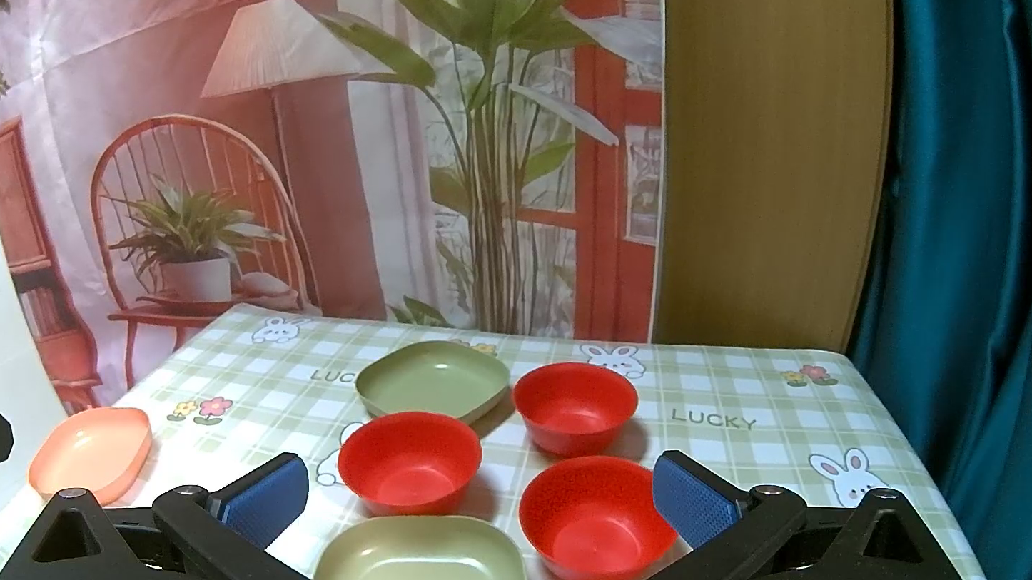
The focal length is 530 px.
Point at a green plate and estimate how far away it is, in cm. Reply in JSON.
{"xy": [447, 378], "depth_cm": 61.7}
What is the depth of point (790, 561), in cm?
7.4
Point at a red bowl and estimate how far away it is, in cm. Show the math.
Location: (407, 461)
Opposite edges: (338, 463), (479, 463)
Size in the image = 479 - 338 = 141 px
Physical size ~ 12.2 cm
Distance from the camera = focal length * physical size / size in the image = 530 * 12.2 / 141 = 45.9 cm
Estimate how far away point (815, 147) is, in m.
0.581
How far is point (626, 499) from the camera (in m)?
0.414
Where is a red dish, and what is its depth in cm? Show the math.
Location: (574, 410)
Opposite edges: (520, 414), (637, 403)
Size in the image = sqrt((637 - 520)**2 + (414 - 403)**2) = 118 px
Physical size ~ 11.8 cm
Distance from the camera = focal length * physical size / size in the image = 530 * 11.8 / 118 = 53.0 cm
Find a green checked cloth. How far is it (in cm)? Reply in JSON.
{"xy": [260, 384], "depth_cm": 63.2}
